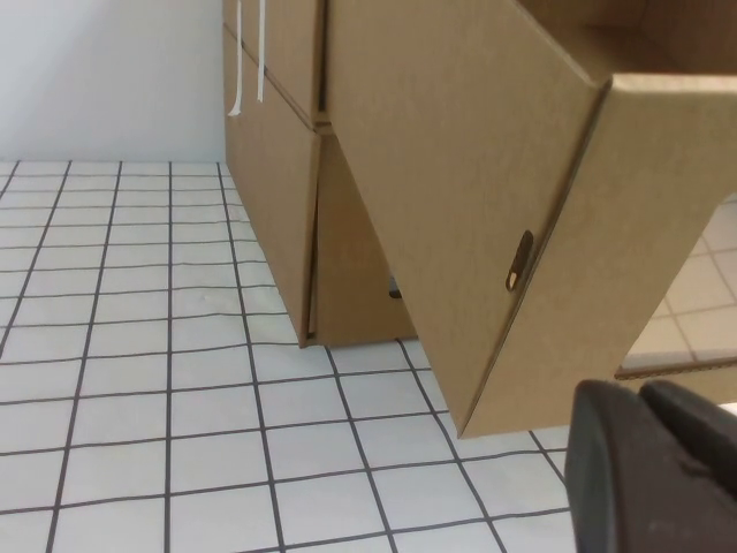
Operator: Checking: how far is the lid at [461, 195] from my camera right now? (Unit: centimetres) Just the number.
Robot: 18.1
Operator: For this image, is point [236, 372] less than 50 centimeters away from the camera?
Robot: Yes.
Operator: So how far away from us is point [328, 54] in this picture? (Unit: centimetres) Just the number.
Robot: 30.6
